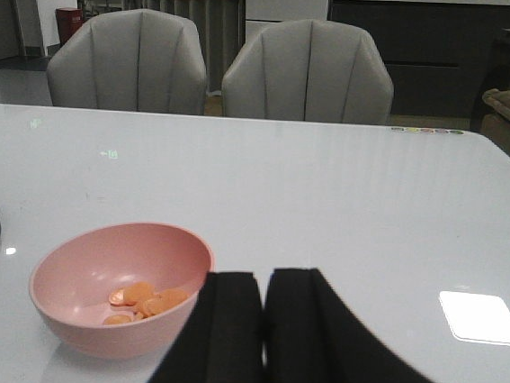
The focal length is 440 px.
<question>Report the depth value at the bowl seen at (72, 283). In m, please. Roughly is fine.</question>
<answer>0.36 m</answer>
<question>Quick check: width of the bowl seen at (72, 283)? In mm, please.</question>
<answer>126 mm</answer>
